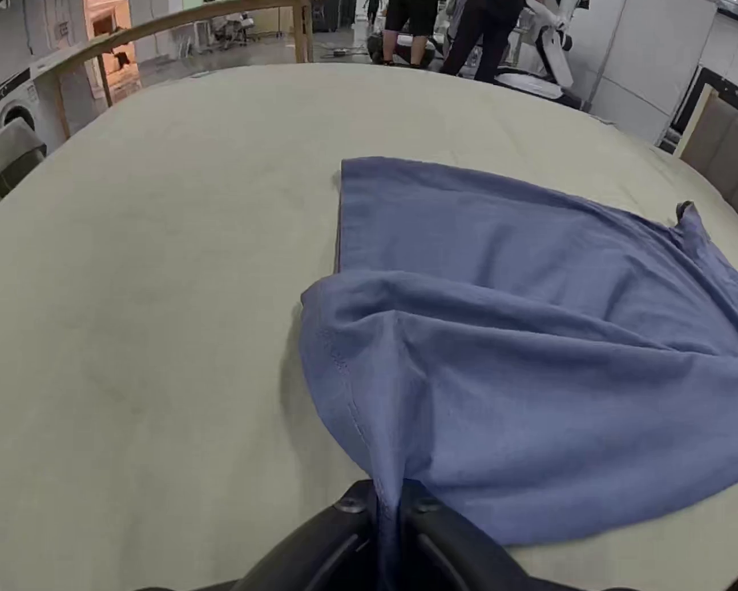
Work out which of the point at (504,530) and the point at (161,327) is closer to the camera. the point at (504,530)
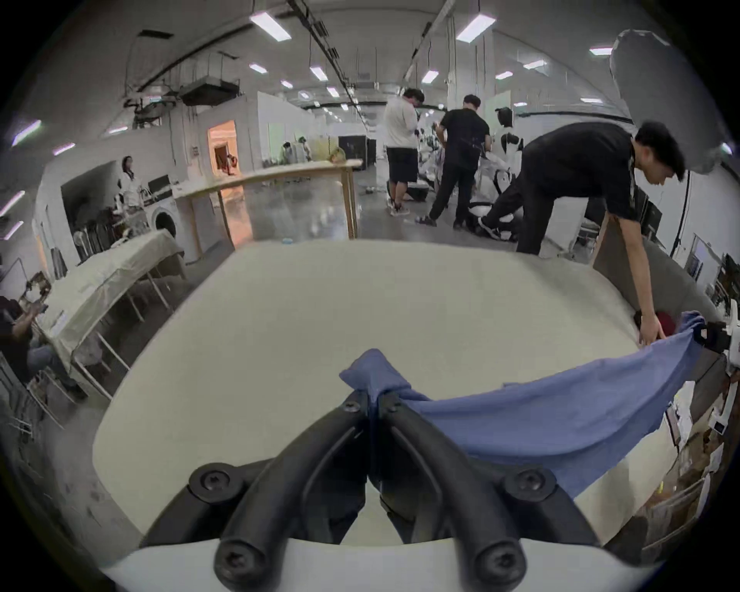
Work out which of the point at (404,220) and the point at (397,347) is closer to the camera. the point at (397,347)
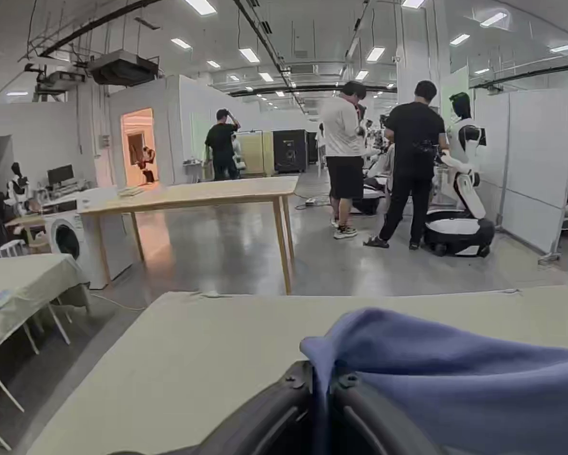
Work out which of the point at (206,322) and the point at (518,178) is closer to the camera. the point at (206,322)
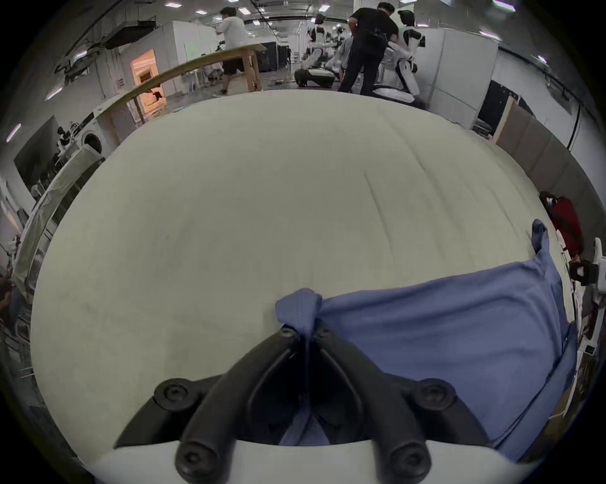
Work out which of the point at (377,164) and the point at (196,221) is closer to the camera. the point at (196,221)
